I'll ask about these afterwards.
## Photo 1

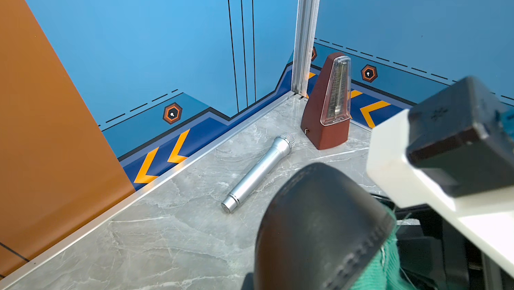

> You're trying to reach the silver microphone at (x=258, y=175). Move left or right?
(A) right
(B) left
B
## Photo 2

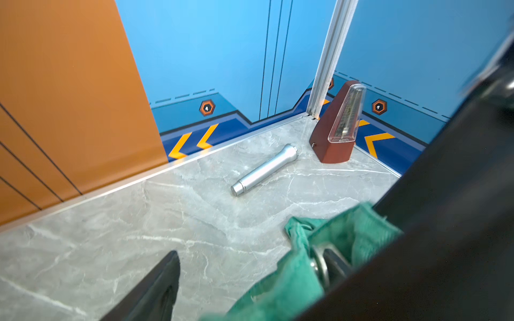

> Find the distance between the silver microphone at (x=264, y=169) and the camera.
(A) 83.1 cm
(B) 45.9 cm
B
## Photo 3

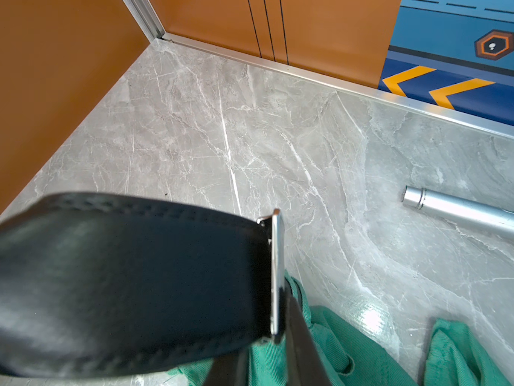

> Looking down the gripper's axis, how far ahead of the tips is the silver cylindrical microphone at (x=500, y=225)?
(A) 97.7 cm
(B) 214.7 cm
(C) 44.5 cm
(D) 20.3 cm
D
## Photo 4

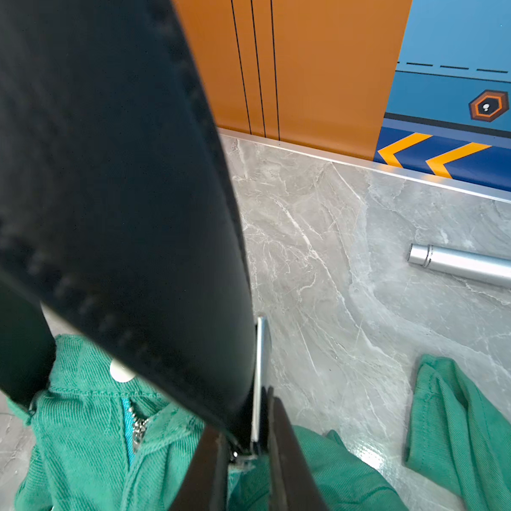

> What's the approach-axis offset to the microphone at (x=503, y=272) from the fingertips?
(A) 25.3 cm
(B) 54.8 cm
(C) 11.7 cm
A
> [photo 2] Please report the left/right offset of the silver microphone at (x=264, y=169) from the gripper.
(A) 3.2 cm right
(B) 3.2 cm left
A
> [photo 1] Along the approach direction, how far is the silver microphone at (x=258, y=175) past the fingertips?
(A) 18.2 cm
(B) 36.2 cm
B
